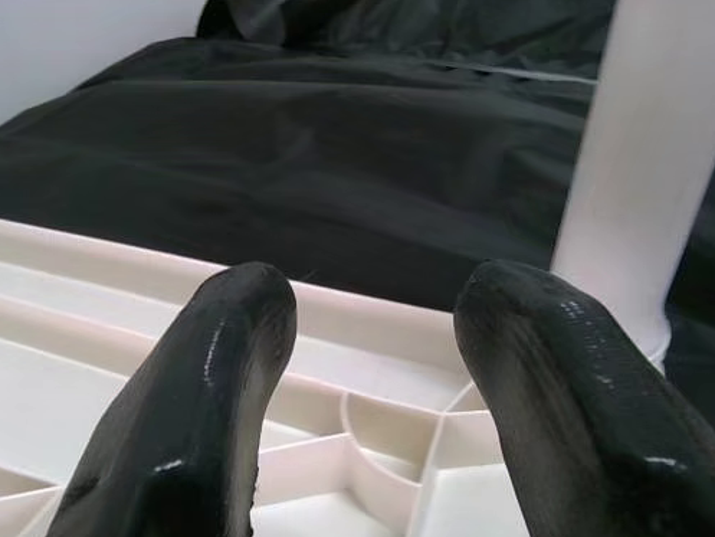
Operator: Distance of the spot at (219, 35) from the lens?
Robot: Around 30.8 in.
Operator: Does the spot at (170, 406) or the spot at (485, 318) sit farther from the camera?
Robot: That would be the spot at (485, 318).
Operator: Given the spot at (160, 412) and the spot at (32, 347), return the one closer to the camera.
Robot: Going with the spot at (160, 412).
Operator: Would you say the spot at (85, 261) or the spot at (579, 364) is farther from the camera?
Robot: I think the spot at (85, 261).
Operator: Distance from the spot at (170, 406) to the spot at (579, 364)?
Robot: approx 1.7 in
Operator: how far is the spot at (219, 35) from the spot at (160, 412) in real life
Robot: Estimated: 32.0 in.
